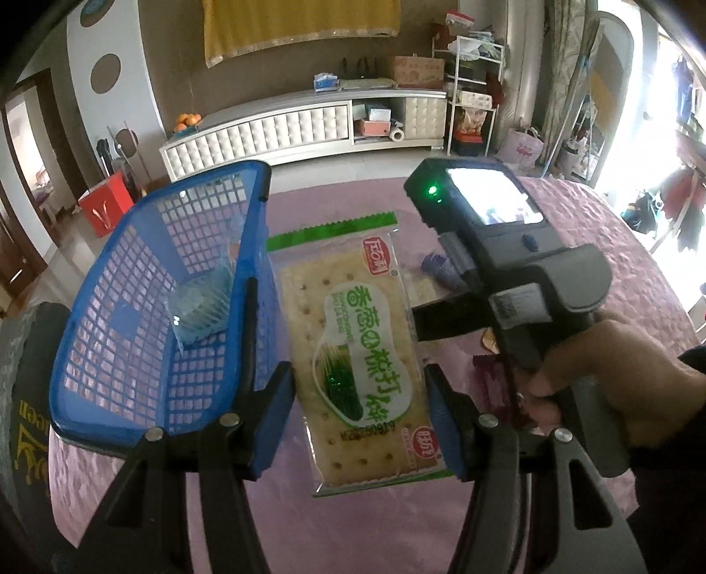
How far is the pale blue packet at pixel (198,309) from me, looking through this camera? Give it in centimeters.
23.6 centimeters
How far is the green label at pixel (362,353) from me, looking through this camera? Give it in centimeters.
11.1 centimeters
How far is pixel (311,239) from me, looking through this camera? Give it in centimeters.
12.7 centimeters
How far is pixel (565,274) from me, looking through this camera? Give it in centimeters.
8.7 centimeters
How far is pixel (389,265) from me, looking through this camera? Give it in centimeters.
12.1 centimeters
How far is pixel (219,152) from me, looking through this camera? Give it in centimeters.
124.4 centimeters
